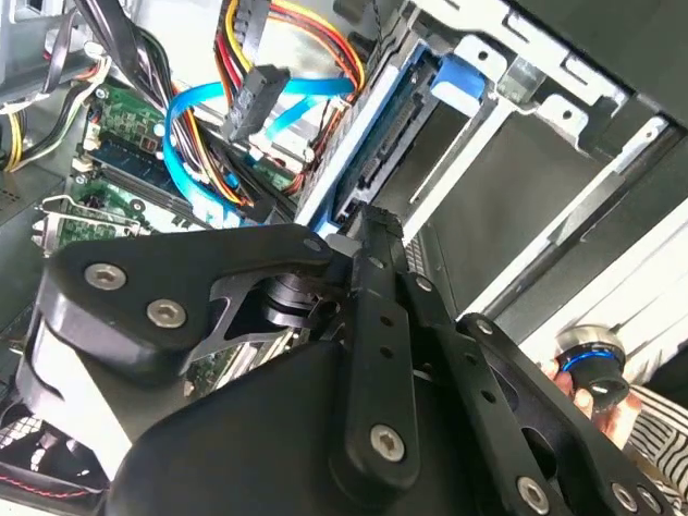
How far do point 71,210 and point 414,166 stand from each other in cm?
27.8

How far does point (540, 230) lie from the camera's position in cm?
16.3

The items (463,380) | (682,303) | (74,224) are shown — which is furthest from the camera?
(682,303)

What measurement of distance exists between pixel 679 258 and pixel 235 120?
39.2 cm

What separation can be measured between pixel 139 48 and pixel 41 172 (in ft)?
0.590

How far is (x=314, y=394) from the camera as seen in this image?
7.4 cm

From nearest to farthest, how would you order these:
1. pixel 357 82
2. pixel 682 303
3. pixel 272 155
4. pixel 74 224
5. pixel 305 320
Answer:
pixel 305 320 < pixel 357 82 < pixel 272 155 < pixel 74 224 < pixel 682 303

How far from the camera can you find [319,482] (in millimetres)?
61

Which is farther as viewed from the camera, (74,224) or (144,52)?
(74,224)

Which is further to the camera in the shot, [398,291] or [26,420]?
[26,420]

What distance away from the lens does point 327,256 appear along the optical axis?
0.113 metres

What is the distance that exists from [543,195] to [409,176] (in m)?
0.072

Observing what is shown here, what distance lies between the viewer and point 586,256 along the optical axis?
6.16 inches

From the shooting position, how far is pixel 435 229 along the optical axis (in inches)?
12.21

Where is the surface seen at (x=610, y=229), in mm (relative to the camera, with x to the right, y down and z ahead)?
(93, -10, 150)

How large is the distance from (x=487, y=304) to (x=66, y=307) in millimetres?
153

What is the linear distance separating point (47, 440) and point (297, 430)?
341 mm

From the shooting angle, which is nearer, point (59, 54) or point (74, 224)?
point (59, 54)

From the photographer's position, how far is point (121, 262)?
76 millimetres

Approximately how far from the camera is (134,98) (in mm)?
288

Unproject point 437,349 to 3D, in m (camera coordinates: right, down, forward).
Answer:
(0.021, 0.021, 0.097)

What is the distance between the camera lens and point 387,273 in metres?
0.118

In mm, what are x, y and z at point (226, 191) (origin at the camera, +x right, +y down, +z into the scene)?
(-75, -43, 275)
